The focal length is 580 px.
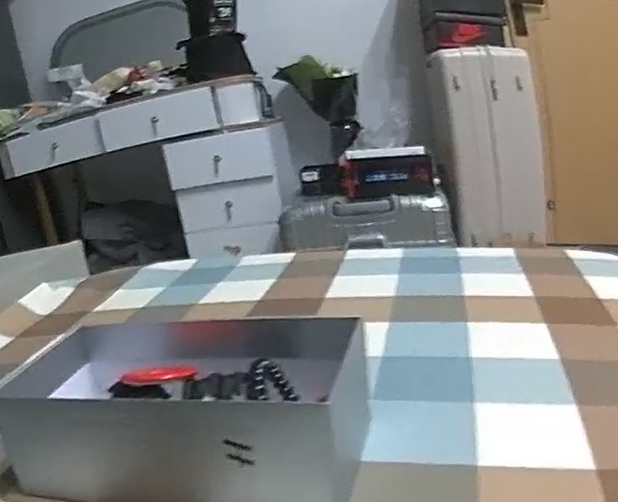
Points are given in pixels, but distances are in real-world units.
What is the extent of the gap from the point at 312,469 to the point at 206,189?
168.4cm

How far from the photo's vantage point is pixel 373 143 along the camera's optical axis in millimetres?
1883

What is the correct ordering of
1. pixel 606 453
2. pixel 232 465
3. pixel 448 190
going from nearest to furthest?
pixel 232 465
pixel 606 453
pixel 448 190

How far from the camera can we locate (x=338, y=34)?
211.4cm

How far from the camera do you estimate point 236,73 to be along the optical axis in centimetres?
182.4

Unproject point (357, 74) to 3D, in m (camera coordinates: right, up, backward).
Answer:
(0.190, 0.634, -1.997)

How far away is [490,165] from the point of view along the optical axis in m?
1.680

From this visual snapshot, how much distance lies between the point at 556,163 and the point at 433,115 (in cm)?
58.0

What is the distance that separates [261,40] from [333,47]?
0.269m

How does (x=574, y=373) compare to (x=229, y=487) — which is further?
(x=574, y=373)

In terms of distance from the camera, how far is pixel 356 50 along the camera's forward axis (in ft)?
6.969

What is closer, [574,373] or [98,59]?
[574,373]

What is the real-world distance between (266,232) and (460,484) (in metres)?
1.638

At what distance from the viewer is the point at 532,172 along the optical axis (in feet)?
5.505

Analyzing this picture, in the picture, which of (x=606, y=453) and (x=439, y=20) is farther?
(x=439, y=20)

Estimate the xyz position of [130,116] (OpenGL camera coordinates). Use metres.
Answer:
(-0.544, 0.455, -1.781)

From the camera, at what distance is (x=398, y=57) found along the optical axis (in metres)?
2.119

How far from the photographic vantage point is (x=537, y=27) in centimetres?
202.6

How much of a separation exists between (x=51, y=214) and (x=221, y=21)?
1.005 metres

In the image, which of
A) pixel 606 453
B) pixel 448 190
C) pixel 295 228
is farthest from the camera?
pixel 448 190

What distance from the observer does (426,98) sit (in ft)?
7.069

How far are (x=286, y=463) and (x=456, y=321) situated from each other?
0.850 ft

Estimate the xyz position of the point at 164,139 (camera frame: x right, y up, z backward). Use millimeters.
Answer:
(-440, 371, -1795)
